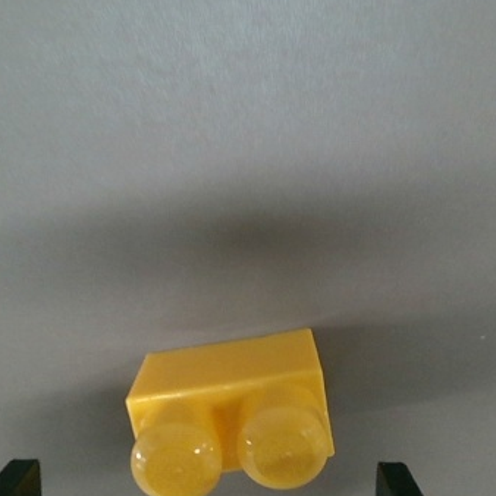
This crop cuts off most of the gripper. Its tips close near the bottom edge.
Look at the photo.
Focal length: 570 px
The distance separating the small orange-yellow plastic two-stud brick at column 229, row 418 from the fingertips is 0.020 m.
